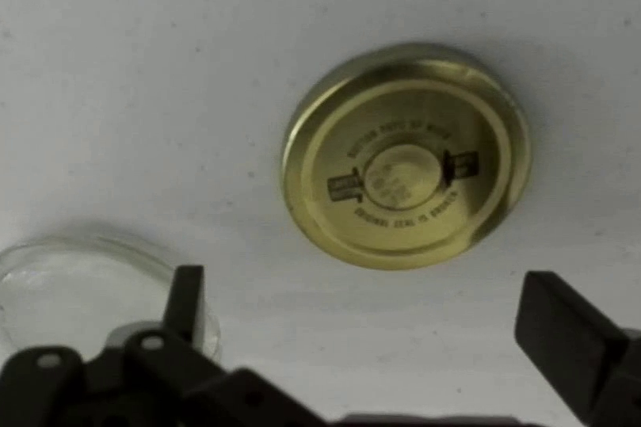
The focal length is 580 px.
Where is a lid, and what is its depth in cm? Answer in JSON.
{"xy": [405, 164], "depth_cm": 15.9}
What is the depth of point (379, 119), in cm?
15.1
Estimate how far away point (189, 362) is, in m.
0.108
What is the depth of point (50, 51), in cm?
15.3
